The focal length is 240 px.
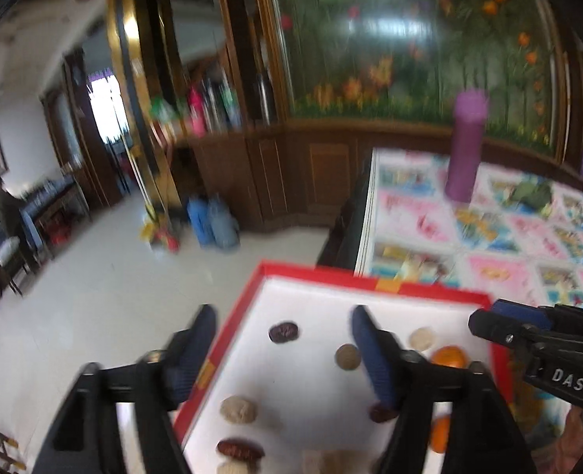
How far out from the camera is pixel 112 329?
1.120m

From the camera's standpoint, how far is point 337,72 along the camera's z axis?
3.566ft

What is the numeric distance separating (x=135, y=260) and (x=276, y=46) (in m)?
1.837

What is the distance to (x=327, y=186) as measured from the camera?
146.1 centimetres

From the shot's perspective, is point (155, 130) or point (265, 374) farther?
point (155, 130)

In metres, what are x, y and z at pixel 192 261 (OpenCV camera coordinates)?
(-0.685, 0.164, 1.574)

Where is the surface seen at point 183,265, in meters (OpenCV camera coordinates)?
(-0.747, 0.196, 1.545)

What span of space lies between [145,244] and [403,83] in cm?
222.4

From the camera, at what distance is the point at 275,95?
4.022 ft

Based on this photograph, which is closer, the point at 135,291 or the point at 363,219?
the point at 363,219

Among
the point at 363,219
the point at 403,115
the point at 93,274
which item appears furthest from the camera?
the point at 93,274

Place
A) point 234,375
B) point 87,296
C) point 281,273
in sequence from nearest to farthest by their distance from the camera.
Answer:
point 234,375 < point 281,273 < point 87,296

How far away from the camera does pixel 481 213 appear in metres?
0.365

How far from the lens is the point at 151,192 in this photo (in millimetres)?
1878

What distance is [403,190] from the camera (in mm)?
446

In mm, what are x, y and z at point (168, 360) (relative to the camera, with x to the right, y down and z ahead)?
(-43, 43, 69)

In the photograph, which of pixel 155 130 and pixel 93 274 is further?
pixel 93 274

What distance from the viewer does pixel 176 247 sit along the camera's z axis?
1695 mm

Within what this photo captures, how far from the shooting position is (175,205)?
6.163 feet

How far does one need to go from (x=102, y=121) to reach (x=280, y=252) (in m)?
4.040

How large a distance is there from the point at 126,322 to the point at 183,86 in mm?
1824

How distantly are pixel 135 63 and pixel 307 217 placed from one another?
1.810 metres

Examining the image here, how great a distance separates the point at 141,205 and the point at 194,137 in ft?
5.478
